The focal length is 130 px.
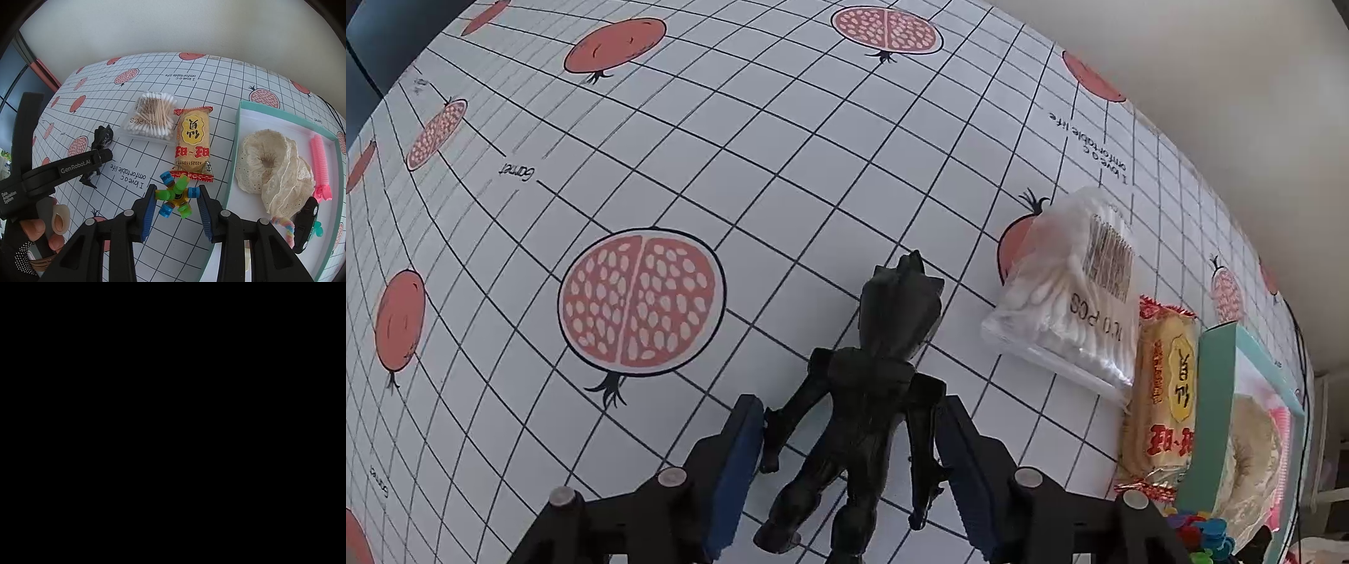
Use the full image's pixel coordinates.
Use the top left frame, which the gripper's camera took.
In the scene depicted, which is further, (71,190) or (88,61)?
(88,61)

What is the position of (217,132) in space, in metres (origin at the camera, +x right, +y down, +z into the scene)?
(0.060, -0.029, 0.181)

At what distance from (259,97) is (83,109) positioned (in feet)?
1.322

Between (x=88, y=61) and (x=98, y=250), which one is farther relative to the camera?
(x=88, y=61)

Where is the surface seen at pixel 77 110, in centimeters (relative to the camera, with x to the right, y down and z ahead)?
(-27.2, -11.7, 28.4)

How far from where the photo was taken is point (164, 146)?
7.41 inches

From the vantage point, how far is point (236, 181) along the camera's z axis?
0.478 feet

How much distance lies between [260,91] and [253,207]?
0.203 meters

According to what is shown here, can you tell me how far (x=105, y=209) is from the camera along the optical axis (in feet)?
0.552

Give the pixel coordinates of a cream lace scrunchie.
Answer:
(270, 160)

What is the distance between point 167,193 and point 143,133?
0.104m

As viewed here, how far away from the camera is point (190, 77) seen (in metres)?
0.235

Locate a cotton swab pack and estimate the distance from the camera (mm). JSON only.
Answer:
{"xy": [150, 116], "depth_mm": 174}

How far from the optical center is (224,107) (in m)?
0.194

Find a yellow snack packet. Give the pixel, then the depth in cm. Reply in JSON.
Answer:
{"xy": [193, 141], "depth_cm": 15.5}

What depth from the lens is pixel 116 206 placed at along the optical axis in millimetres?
167

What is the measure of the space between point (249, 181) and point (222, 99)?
0.140 m

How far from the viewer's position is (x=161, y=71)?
261 mm

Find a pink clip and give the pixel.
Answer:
(320,165)

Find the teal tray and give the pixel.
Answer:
(235, 138)

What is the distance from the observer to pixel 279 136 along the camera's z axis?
12.0 centimetres

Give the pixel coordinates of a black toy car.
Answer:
(306, 225)

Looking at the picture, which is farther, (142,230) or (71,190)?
(71,190)
